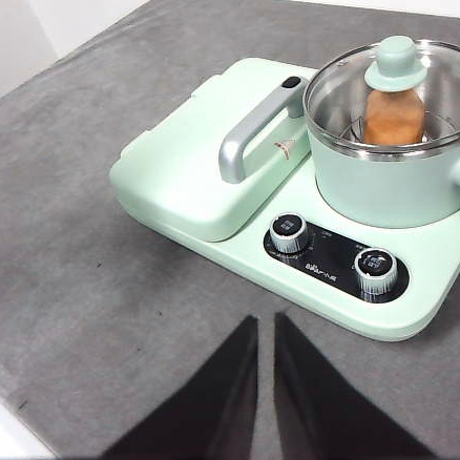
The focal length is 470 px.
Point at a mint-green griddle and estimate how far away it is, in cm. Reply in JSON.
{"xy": [167, 176], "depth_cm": 47.4}
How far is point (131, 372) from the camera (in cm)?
43.2
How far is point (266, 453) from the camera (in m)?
0.363
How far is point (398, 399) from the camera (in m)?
0.372
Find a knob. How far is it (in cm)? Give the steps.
Pixel: (289, 231)
Opposite edges: (289, 213), (289, 253)
Span in pixels = 253 − 213 = 40 px
True span ≈ 3.6 cm
Depth = focal length × true span ÷ span in pixels = 470 × 3.6 ÷ 40 = 42.3 cm
